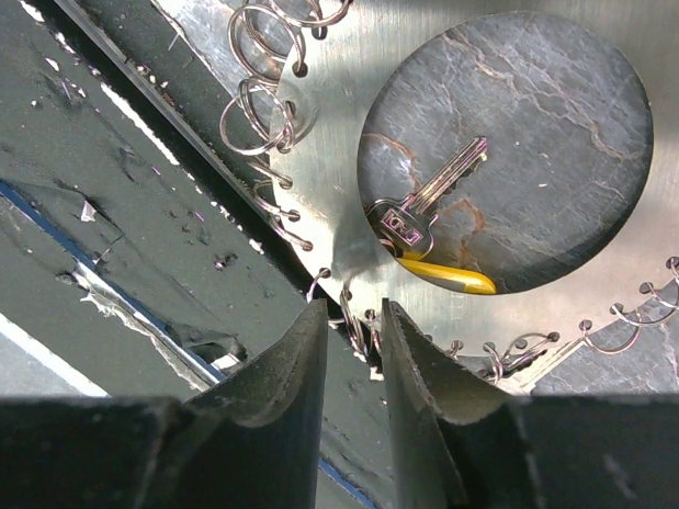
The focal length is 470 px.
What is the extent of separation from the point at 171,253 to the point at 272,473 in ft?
0.46

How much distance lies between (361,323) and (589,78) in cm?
11.0

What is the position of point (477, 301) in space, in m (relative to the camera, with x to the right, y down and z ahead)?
(0.048, 0.016, 0.162)

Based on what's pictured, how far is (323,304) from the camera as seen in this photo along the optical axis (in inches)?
5.59

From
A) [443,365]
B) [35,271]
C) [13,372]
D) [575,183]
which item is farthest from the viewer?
[13,372]

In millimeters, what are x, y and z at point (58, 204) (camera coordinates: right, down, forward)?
(-101, -18, 173)

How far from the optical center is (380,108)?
143 millimetres

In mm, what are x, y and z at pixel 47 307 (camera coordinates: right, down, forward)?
(-120, 22, 199)

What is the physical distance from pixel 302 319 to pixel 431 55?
0.269ft

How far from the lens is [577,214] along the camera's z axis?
0.15 meters

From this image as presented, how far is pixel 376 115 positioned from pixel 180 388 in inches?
5.84

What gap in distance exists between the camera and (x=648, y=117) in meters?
0.13

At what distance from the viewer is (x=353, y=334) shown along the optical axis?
7.28 inches

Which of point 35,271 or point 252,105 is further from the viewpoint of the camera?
point 35,271

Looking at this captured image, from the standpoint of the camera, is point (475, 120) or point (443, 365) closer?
point (443, 365)

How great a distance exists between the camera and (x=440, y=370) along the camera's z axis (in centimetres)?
8.9

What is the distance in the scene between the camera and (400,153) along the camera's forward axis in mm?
149

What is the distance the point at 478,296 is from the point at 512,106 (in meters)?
0.06

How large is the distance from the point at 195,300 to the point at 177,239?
27 millimetres

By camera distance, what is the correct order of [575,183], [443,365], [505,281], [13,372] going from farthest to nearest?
[13,372] → [505,281] → [575,183] → [443,365]

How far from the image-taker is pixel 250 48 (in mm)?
139

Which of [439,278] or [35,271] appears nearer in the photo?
[439,278]

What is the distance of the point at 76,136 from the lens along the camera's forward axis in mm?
160
